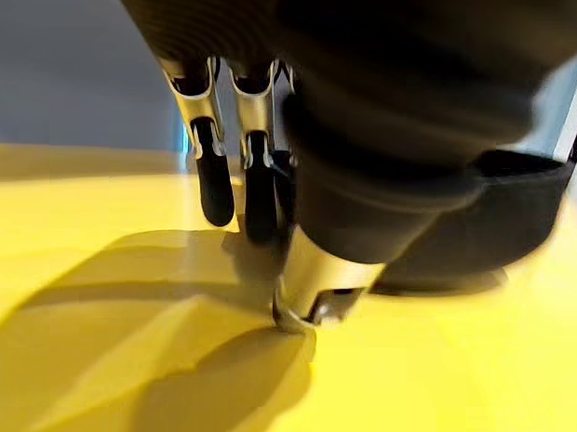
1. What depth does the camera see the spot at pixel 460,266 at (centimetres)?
13.4 centimetres
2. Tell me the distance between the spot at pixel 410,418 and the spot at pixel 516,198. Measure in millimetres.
111 millimetres
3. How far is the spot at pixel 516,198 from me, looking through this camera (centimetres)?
13.2 centimetres
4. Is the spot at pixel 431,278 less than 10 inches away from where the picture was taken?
Yes
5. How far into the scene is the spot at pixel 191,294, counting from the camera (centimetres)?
11.9 centimetres
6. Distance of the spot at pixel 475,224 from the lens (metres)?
0.129 metres
